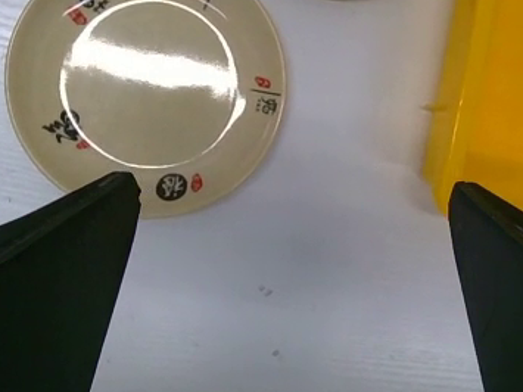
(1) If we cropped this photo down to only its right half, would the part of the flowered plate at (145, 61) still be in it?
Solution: no
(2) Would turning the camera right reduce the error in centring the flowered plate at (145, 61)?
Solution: no
